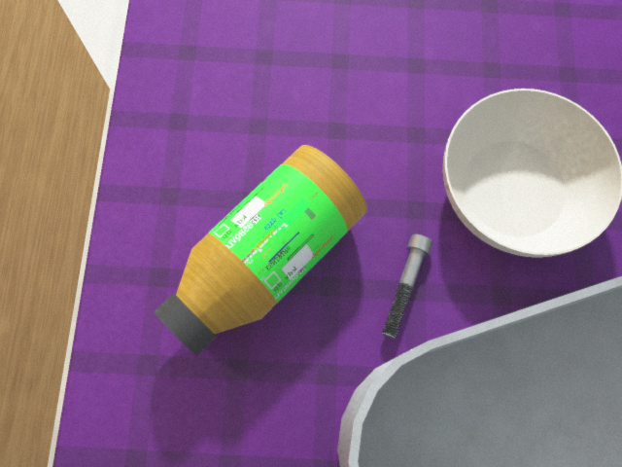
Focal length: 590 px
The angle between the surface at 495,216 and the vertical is 90 degrees.
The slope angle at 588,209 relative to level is 52 degrees.
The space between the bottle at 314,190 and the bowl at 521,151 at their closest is 1.7 inches.
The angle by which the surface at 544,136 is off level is 43 degrees.
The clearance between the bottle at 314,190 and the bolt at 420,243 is 1.2 inches.
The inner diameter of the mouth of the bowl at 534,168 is 3.6 inches.
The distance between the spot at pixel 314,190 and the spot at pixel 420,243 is 2.8 inches.
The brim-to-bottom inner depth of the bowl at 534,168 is 1.1 inches.
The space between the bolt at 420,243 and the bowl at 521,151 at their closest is 0.7 inches.
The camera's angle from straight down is 17 degrees.
